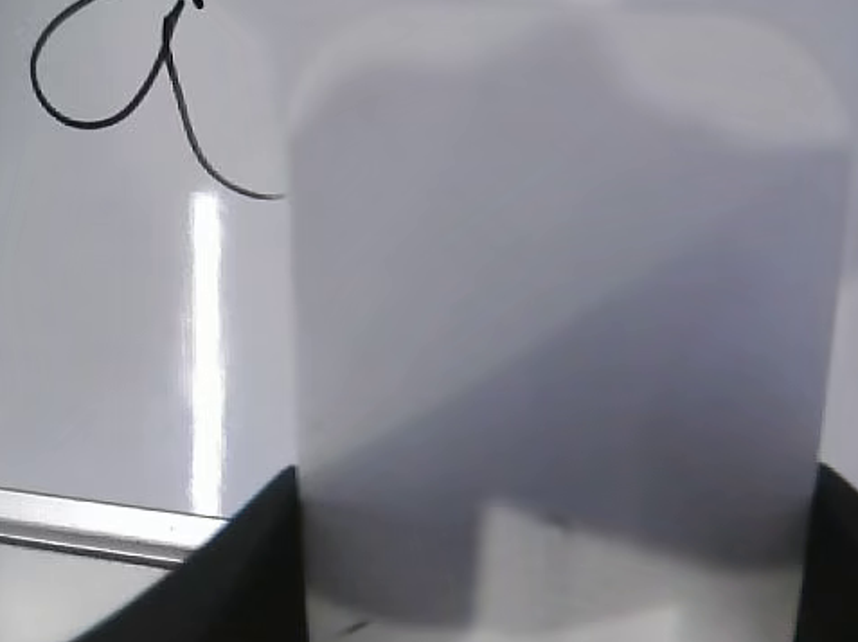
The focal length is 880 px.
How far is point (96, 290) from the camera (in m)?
0.276
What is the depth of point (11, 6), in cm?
26.7
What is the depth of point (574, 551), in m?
0.103
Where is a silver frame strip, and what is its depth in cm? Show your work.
Position in the image: (141, 535)
Opposite edges: (96, 554), (102, 502)
Span in the image = sqrt((102 - 96)**2 + (554 - 502)**2) = 52 px
True span ~ 1.8 cm
Depth = focal length * true span / span in the image = 880 * 1.8 / 52 = 30.5 cm
